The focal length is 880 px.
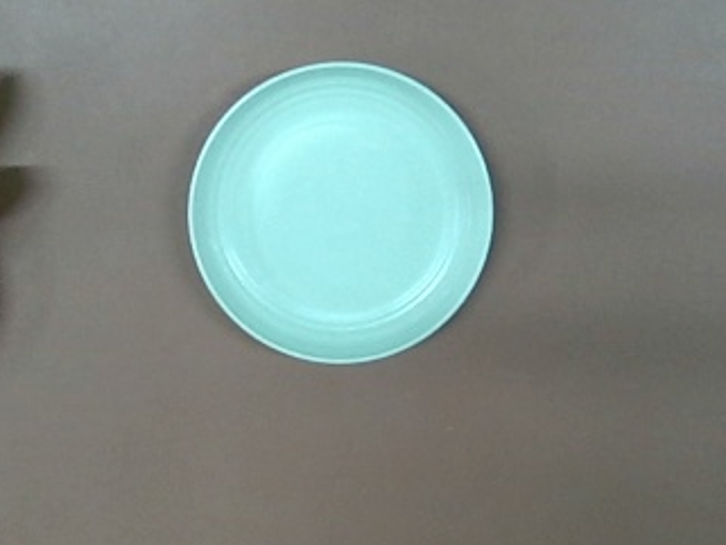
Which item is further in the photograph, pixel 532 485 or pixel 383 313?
pixel 532 485

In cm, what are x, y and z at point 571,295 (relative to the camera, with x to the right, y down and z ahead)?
(14.4, 1.6, 61.7)

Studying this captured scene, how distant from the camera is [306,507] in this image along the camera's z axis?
64.9cm

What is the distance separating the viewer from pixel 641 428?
64.1cm

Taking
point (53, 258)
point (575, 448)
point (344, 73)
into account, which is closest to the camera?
point (344, 73)

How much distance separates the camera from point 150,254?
60.3 cm

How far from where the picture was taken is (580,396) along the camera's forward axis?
0.634 m

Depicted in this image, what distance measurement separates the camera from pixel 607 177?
599 millimetres

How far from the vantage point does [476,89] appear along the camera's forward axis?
0.584 m

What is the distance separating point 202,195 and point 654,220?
1.004 ft

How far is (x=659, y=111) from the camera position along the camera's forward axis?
591mm

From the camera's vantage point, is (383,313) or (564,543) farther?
(564,543)

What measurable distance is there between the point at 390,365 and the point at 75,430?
0.235m

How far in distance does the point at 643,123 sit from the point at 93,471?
46.0 centimetres

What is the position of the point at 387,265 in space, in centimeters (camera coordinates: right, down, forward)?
(1.6, -0.4, 60.3)

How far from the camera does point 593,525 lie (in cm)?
65.7

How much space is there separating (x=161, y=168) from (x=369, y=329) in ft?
0.588

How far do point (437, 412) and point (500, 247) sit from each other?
0.128 m

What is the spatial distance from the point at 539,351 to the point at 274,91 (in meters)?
0.257

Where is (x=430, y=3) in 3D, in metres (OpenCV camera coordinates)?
(0.043, -0.173, 0.572)

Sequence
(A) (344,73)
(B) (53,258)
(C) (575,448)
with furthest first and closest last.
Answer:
(C) (575,448)
(B) (53,258)
(A) (344,73)

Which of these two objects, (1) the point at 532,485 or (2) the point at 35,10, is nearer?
(2) the point at 35,10

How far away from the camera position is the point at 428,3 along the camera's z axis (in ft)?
1.876
